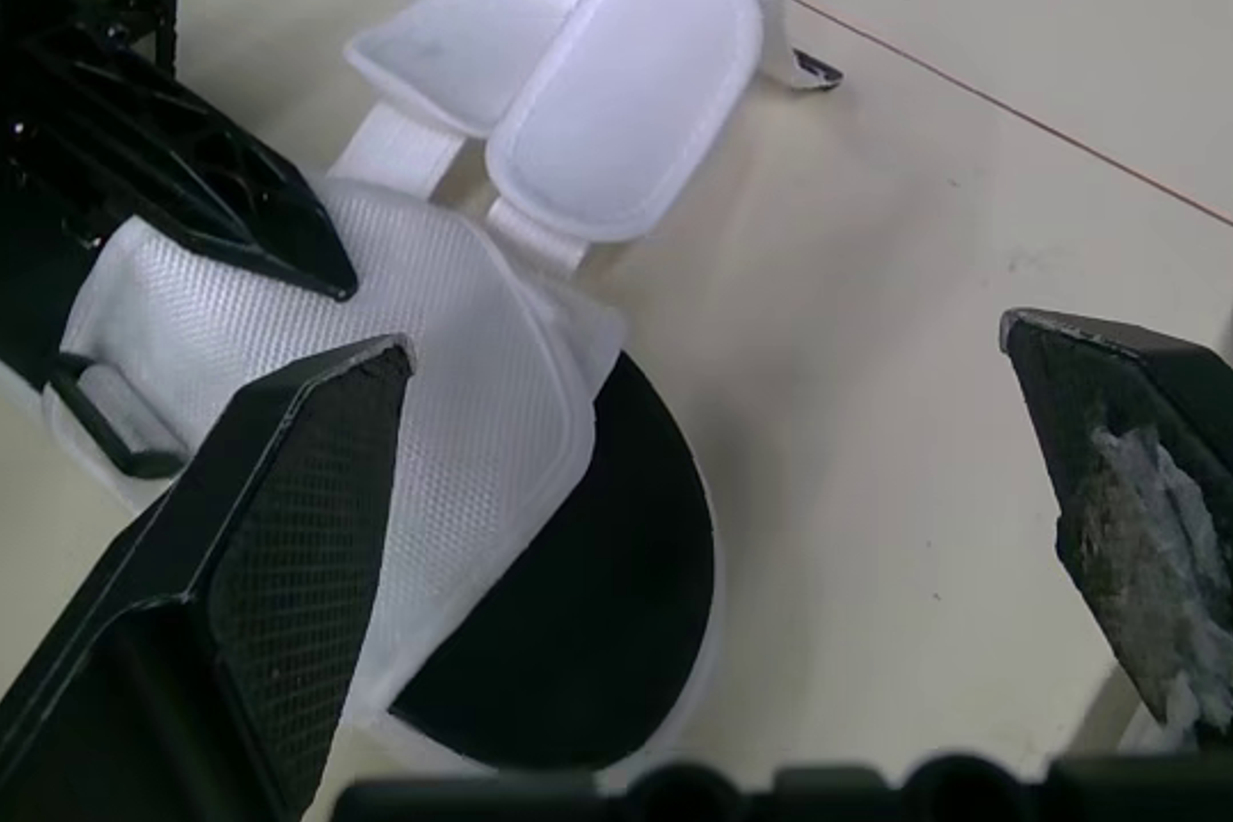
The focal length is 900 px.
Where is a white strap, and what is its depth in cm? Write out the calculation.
Position in the image: (399, 149)
Edge pixels: (352, 136), (443, 174)
Span in the image = sqrt((443 - 352)^2 + (174 - 136)^2) = 99 px
Physical span ≈ 2.5 cm
Depth = focal length * physical span / span in the image = 900 * 2.5 / 99 = 22.7 cm
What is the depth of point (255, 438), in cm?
7.2
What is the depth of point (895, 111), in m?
0.30
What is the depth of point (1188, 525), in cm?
6.8
